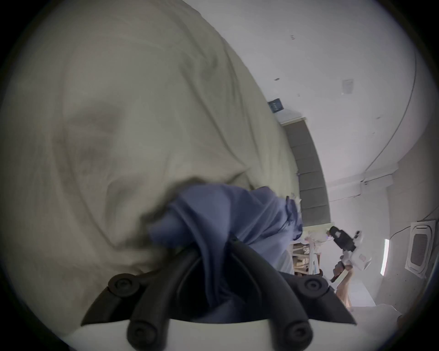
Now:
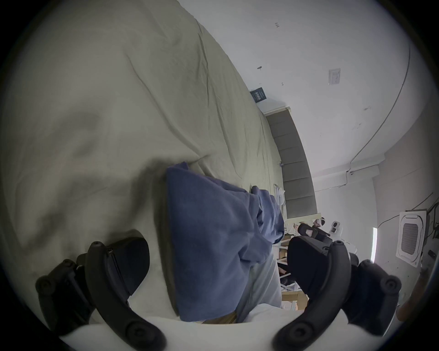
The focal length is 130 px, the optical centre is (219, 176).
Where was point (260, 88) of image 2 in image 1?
[278, 99]
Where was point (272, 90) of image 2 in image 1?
[289, 102]
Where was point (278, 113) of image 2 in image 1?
[295, 123]
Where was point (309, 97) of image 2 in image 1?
[324, 106]
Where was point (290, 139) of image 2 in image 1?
[307, 149]
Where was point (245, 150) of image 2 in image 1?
[270, 161]
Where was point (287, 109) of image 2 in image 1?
[303, 119]
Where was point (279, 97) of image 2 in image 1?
[296, 108]
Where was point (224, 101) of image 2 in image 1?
[253, 117]
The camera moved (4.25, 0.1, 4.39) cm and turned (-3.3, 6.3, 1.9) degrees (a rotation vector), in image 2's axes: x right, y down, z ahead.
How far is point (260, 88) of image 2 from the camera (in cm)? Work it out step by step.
In image 1: (278, 99)
Lens distortion: too large to triangulate
Depth by eye ≈ 104.8 cm
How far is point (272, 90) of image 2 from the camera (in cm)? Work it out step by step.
In image 1: (289, 102)
Lens distortion: too large to triangulate
Depth by eye ≈ 106.2 cm
